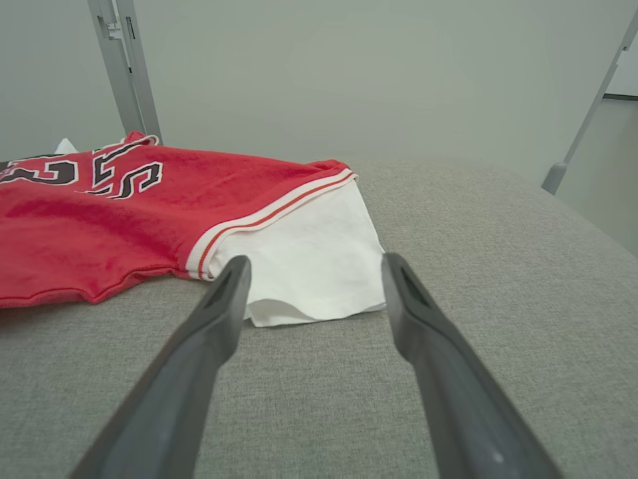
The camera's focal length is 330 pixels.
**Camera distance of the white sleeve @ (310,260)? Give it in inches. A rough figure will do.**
approximately 9 in

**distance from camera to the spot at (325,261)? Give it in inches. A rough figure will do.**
approximately 9 in

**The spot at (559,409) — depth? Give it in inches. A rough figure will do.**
approximately 7 in

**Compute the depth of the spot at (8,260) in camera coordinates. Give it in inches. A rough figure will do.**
approximately 8 in

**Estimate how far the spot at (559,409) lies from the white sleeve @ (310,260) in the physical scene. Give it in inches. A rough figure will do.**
approximately 7 in

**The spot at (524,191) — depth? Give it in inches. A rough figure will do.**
approximately 16 in

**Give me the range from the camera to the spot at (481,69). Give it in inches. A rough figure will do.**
approximately 26 in

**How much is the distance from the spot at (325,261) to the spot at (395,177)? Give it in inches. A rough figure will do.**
approximately 8 in

